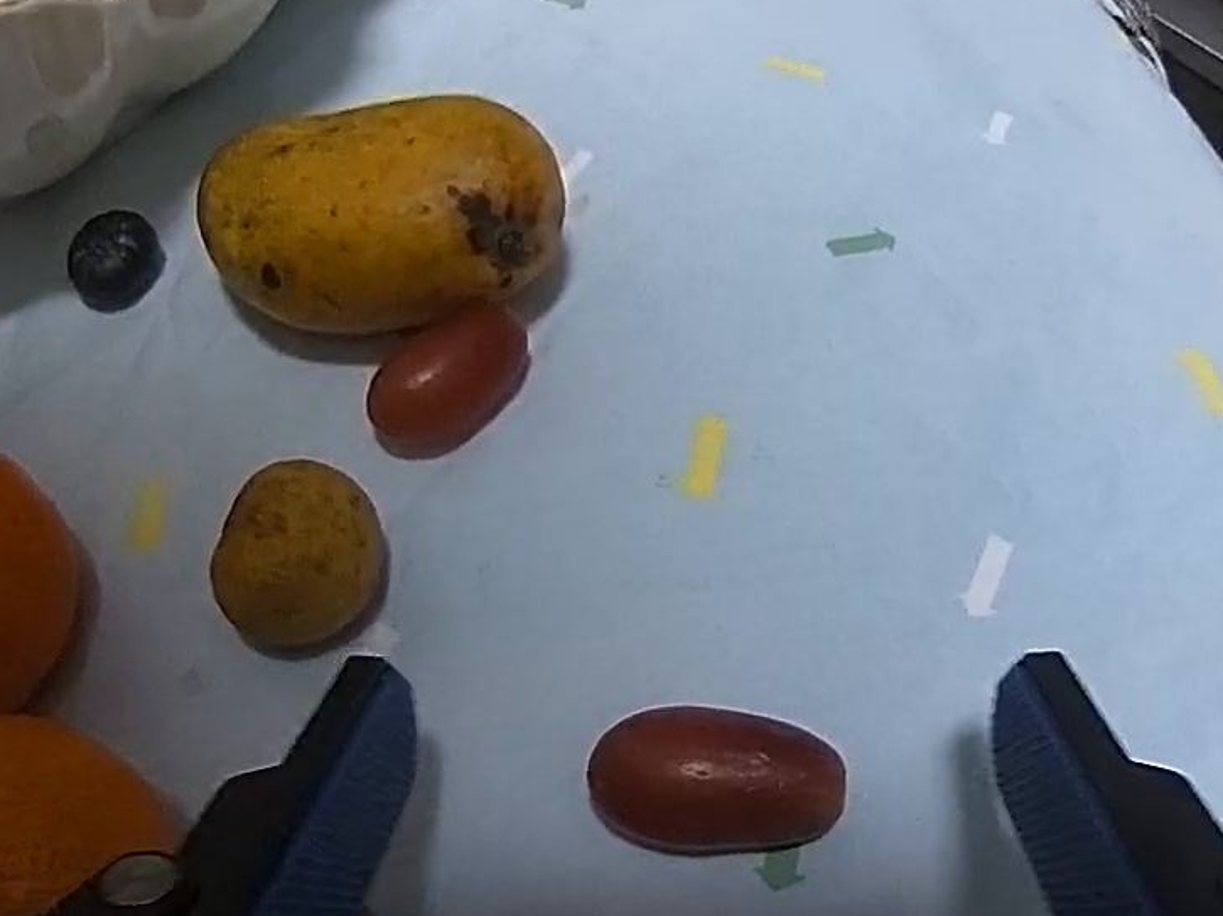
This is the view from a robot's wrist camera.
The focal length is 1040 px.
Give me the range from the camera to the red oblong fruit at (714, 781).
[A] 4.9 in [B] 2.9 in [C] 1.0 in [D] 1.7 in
[A] 4.9 in

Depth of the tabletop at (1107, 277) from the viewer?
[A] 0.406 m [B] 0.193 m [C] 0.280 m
[B] 0.193 m

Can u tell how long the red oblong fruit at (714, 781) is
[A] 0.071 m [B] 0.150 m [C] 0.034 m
[C] 0.034 m

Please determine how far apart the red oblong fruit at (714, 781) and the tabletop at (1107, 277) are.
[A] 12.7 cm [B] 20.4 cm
[A] 12.7 cm

